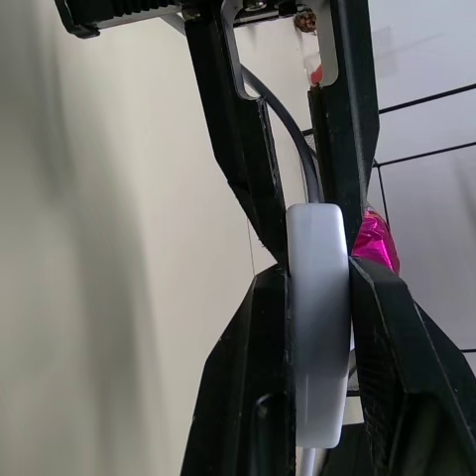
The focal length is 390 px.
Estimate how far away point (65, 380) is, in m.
0.143
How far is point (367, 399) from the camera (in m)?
0.076
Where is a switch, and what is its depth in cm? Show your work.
Pixel: (318, 327)
Endpoints: (316, 204), (324, 448)
Size in pixels = sqrt((324 - 316)^2 + (448 - 204)^2) = 244 px
Real size: about 5.6 cm
Distance = focal length * real size / size in pixels = 390 * 5.6 / 244 = 9.0 cm
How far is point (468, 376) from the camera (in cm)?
6.2
